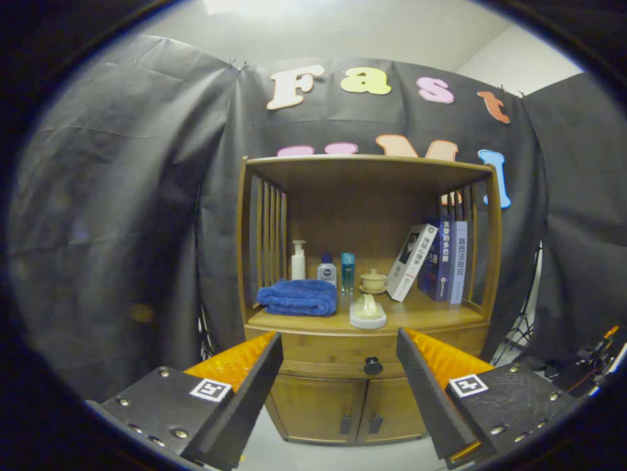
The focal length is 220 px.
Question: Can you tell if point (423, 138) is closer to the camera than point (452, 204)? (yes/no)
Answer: no

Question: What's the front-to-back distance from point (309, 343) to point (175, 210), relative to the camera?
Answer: 0.305 m

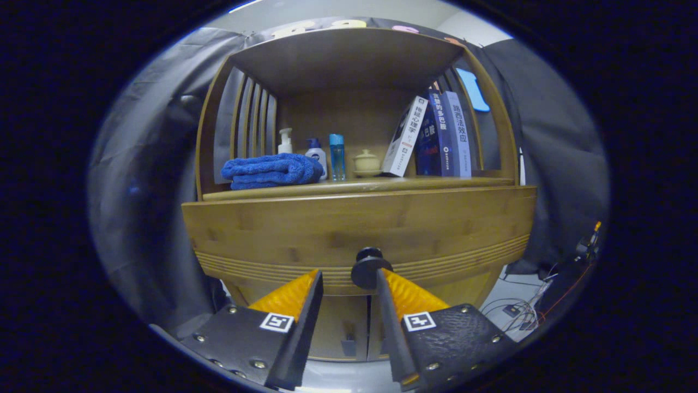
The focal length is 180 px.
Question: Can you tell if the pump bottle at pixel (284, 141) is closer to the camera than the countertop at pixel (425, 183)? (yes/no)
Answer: no

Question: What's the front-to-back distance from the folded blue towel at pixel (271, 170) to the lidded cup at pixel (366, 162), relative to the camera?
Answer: 0.186 m

